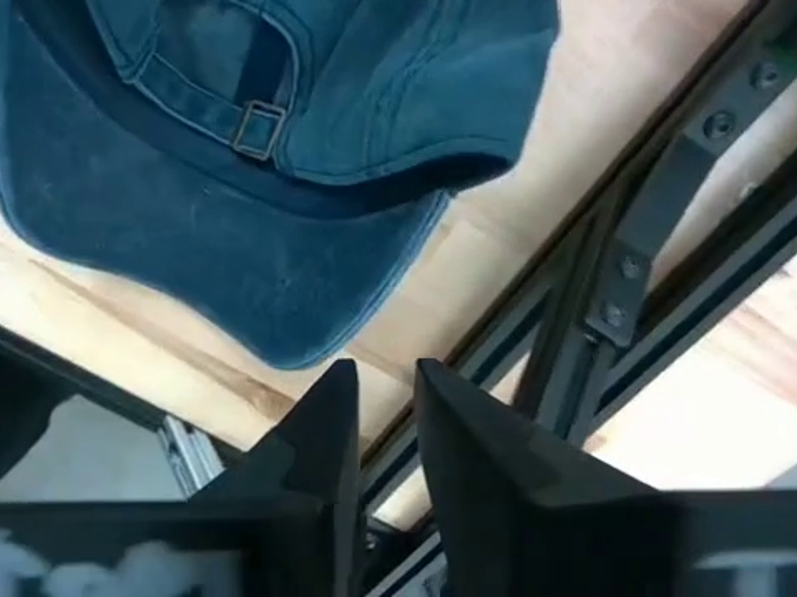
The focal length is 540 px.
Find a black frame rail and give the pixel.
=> (646, 249)
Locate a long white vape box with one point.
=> not visible
